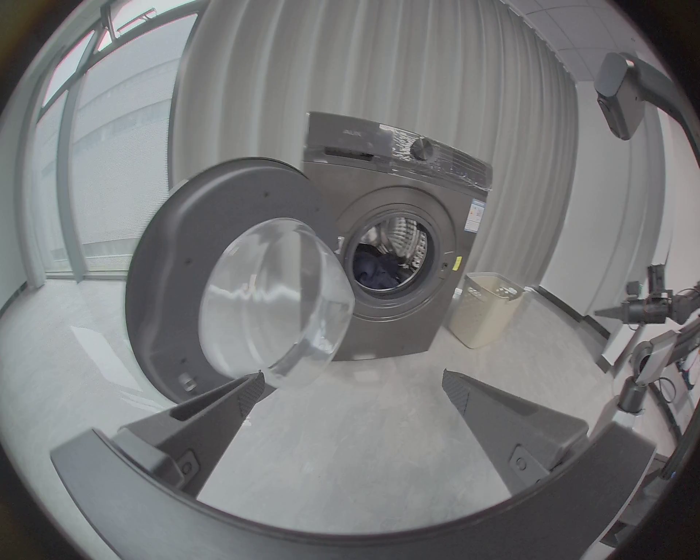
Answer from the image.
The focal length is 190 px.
How much farther off is pixel 335,373 than pixel 318,170?

My estimate is 0.300 m.

what depth is pixel 325,235 at

Its depth is about 0.392 m.

What distance is pixel 320,448 from the camera at?

Roughly 0.444 m from the viewpoint.

Can you tell how far pixel 496,224 is from the camera?

1.210 m or so.

